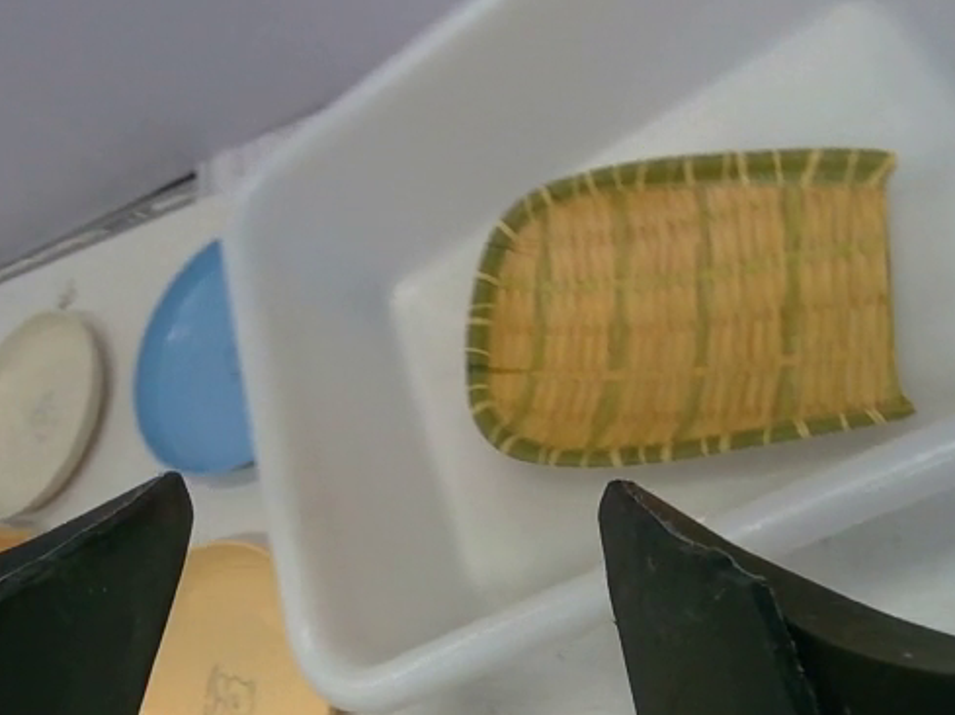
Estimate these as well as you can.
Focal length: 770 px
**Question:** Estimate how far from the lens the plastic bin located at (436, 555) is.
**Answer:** 0.428 m

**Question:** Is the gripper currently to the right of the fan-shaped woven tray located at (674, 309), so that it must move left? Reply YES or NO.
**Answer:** NO

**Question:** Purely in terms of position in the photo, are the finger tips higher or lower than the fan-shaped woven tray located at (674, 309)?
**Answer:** lower

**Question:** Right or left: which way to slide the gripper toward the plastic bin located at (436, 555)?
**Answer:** right

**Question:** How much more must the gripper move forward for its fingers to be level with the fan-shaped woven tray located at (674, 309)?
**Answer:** 0.206 m

